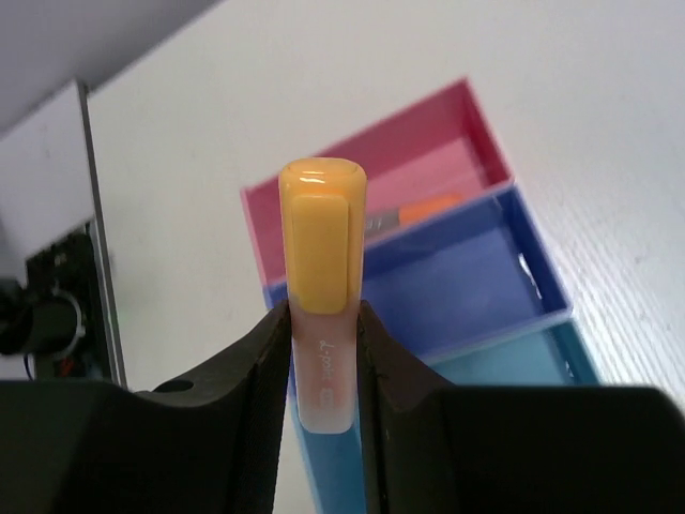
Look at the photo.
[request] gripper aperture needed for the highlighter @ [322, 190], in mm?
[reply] 22 mm
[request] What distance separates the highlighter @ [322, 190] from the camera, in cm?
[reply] 10.9 cm
